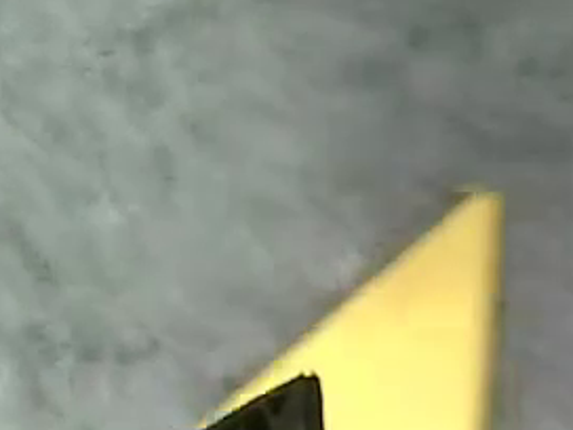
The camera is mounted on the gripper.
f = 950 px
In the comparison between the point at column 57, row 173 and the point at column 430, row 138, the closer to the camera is the point at column 430, row 138.
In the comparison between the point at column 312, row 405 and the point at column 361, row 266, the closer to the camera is the point at column 312, row 405.
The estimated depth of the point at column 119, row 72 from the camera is 16.5 cm.
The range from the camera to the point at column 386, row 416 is 15.1 cm.
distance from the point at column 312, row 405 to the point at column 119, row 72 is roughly 7.2 cm
